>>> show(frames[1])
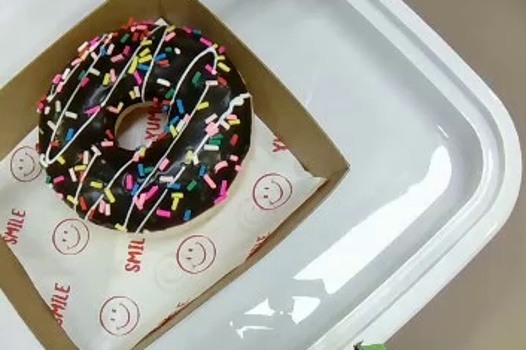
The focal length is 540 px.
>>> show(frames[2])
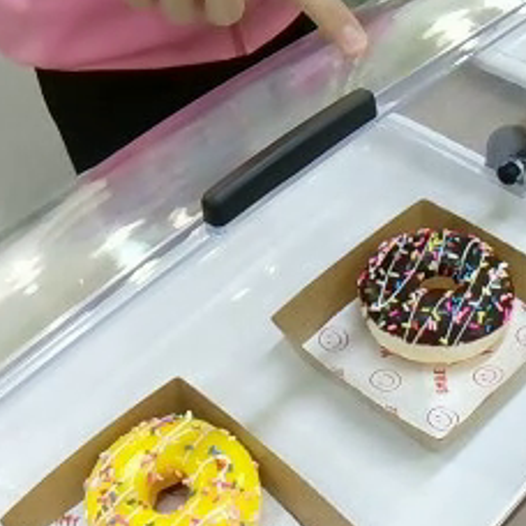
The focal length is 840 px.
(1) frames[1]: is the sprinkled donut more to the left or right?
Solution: Left.
